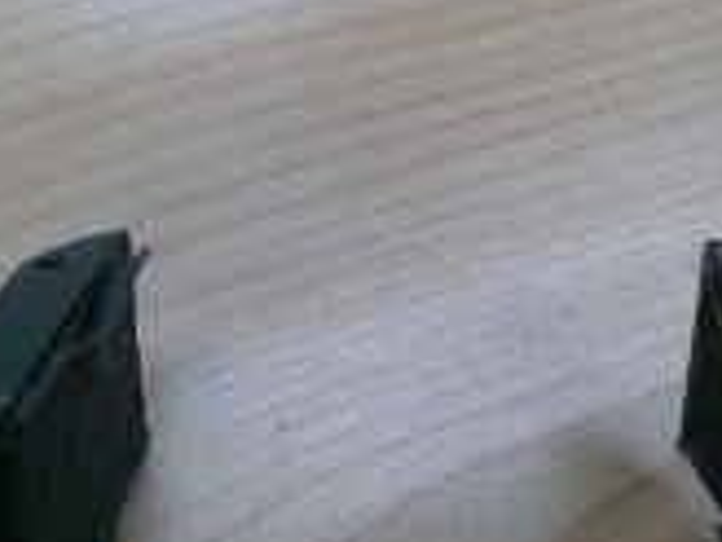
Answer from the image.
When the spot at <649, 63> and the spot at <204, 262> are compared by camera distance, the farther is the spot at <649, 63>.
In this image, the depth of the spot at <622, 530> is roughly 109 mm.
Looking through the camera, the spot at <173, 495> is about 105 mm away.
For the spot at <94, 297> versus the spot at <433, 178>, closer to the camera is the spot at <94, 297>.
